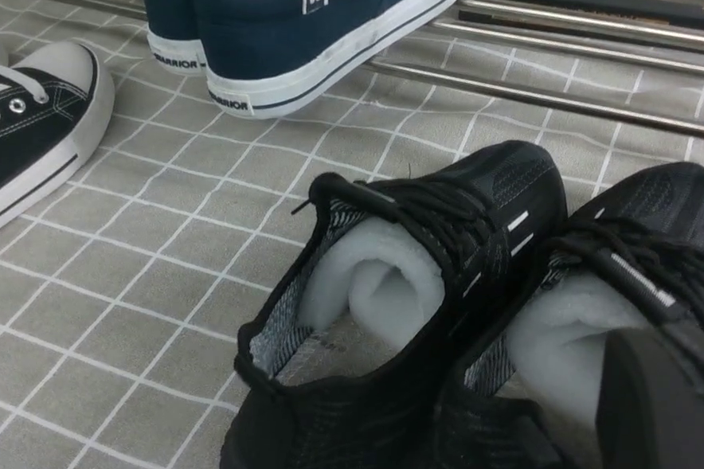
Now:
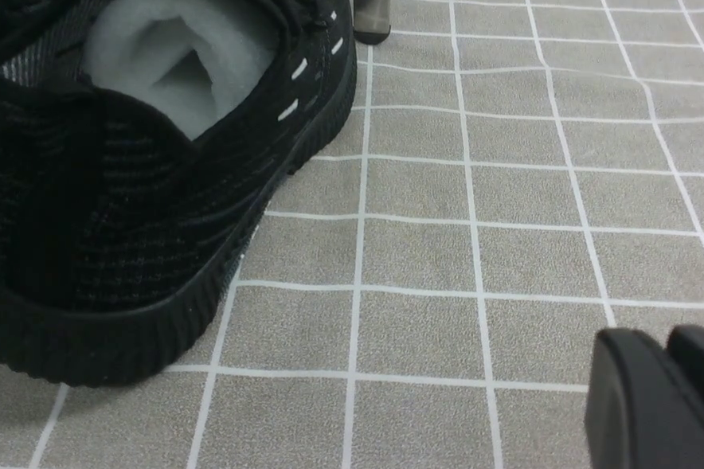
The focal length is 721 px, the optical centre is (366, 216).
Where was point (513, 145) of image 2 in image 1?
out of view
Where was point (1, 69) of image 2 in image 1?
[465, 375]
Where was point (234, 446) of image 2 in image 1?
out of view
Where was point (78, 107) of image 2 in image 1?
[535, 448]
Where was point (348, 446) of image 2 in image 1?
out of view
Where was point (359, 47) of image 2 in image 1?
out of view
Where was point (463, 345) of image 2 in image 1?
out of view
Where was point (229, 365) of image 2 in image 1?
out of view
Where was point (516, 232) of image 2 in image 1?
out of view
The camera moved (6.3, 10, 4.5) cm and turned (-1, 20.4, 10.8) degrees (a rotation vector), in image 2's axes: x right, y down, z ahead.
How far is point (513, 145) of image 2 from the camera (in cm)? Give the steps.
In image 1: out of view, so can't triangulate
Depth by eye ≈ 35.0 cm
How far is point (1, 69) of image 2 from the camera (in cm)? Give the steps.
In image 1: (465, 375)
Lens distortion: small
Corrected for the turn = (465, 375) rotated by (1, -20.4, -10.8) degrees = (234, 366)
Parallax in y = 366 - 69 = 297 px
Pixels from centre = 366 - 216 = 150 px
Depth = (focal length · move down - pixels from centre · move ahead) / parallax = (721 · 10 - 150 · 4.5) / 297 = (7210 - 675) / 297 = 6535 / 297 = 22.0 cm
